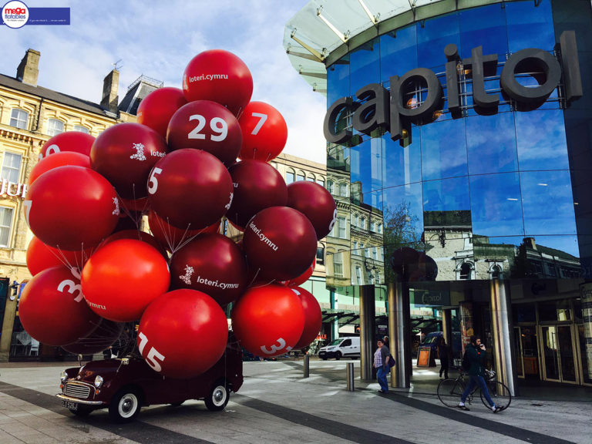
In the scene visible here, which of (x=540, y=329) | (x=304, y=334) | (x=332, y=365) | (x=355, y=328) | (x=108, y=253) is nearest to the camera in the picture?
(x=108, y=253)

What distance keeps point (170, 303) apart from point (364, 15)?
1517 centimetres

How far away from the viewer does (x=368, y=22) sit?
17.6 meters

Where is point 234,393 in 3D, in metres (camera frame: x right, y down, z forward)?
(-1.72, 4.80, 12.81)

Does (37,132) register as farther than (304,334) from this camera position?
Yes

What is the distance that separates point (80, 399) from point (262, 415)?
357 centimetres

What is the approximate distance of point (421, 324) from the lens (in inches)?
1725

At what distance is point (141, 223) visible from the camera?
7129mm

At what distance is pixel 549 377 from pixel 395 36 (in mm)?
14687

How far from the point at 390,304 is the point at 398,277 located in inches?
49.1

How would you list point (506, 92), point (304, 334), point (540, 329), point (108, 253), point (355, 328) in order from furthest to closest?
point (355, 328) → point (540, 329) → point (506, 92) → point (304, 334) → point (108, 253)

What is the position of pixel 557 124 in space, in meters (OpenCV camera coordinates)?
(8.07, -3.01, 14.12)

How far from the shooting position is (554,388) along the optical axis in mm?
15547

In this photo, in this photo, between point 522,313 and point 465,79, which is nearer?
point 465,79

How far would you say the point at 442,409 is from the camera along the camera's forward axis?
36.1 feet

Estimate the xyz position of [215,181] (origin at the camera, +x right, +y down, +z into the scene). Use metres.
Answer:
(-1.02, -0.51, 5.82)

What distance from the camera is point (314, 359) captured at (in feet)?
109

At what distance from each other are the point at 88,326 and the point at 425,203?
11.5 m

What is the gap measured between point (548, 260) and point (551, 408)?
4088mm

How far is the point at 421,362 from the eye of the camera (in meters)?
25.8

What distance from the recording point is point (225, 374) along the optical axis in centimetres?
955

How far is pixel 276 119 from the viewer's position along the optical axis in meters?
7.98

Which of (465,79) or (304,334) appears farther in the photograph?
(465,79)
